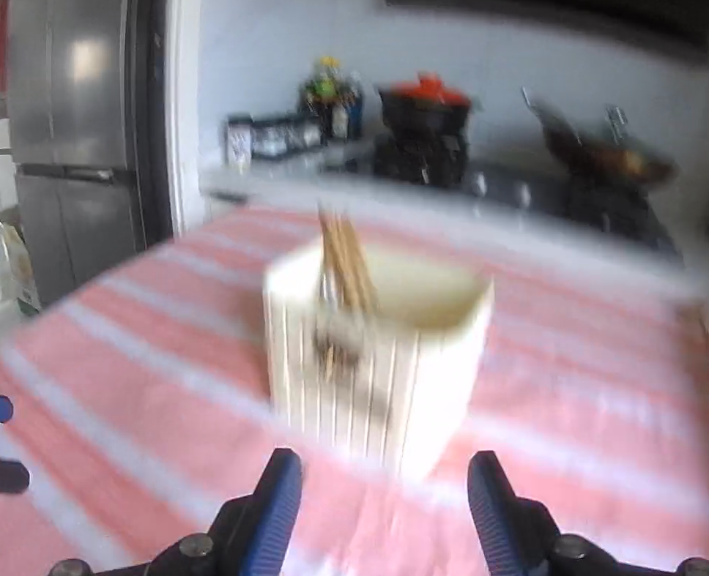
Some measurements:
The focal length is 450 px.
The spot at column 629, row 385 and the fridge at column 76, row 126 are 52 inches apart.
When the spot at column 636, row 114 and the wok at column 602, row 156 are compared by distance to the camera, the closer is the wok at column 602, row 156.
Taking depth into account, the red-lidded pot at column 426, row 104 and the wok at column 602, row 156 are 15 inches apart.
